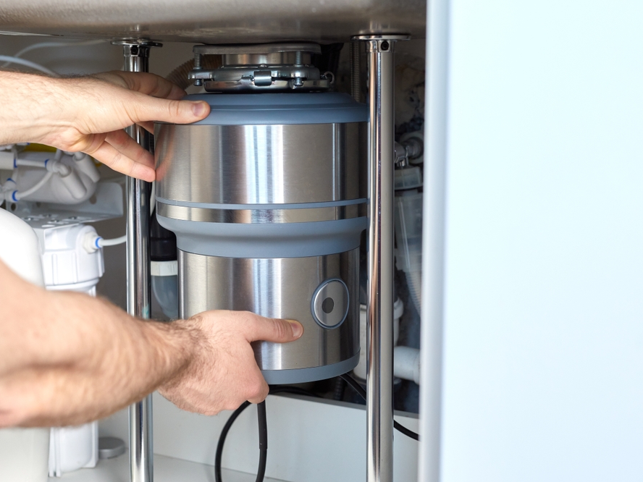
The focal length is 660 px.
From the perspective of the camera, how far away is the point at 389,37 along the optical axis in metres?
0.66

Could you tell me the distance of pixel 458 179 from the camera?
0.38m

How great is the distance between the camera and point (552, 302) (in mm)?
381

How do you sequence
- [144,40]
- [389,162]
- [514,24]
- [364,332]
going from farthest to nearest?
[364,332]
[144,40]
[389,162]
[514,24]

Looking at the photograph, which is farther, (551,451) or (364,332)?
(364,332)

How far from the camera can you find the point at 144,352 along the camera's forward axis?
0.47 metres

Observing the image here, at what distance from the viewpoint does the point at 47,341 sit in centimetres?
38

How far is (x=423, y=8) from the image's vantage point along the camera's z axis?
0.53 meters

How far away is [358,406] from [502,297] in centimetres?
66

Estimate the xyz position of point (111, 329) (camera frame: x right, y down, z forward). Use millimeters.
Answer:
(-139, 59, 436)

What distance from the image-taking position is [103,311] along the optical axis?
44cm

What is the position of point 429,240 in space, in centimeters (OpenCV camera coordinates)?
(6, 0, 40)

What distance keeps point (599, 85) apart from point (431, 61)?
9cm

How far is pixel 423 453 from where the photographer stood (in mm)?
413

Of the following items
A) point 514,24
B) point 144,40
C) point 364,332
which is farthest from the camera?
point 364,332

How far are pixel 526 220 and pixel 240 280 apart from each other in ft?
1.20

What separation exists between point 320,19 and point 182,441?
0.81 metres

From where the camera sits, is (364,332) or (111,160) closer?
(111,160)

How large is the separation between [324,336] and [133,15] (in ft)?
1.20

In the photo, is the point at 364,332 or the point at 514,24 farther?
the point at 364,332

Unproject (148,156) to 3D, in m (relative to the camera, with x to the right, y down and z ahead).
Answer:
(-0.21, -0.10, 0.80)

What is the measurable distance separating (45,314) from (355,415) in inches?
26.8

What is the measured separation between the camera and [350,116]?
672 mm
